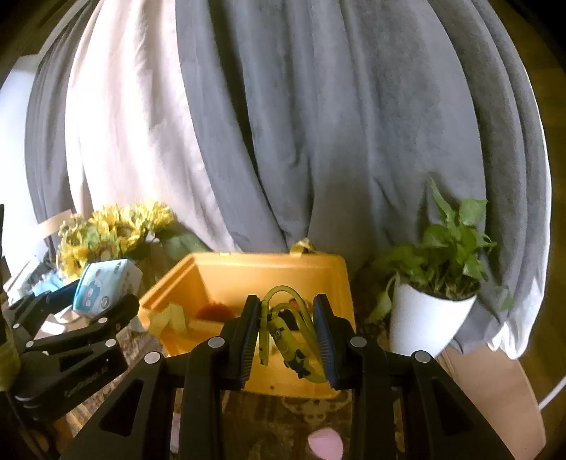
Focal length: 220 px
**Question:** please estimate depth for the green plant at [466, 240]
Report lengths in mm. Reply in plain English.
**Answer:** The image puts the green plant at [466, 240] at a depth of 183 mm.

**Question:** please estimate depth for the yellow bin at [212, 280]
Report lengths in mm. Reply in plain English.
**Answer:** The image puts the yellow bin at [212, 280] at a depth of 409 mm.

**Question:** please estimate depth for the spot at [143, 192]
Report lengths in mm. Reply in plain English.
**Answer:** The image puts the spot at [143, 192] at a depth of 426 mm.

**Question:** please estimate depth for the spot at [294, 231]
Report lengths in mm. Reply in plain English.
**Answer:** The image puts the spot at [294, 231] at a depth of 412 mm.

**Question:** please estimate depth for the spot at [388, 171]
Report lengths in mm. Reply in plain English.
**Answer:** The image puts the spot at [388, 171] at a depth of 353 mm.

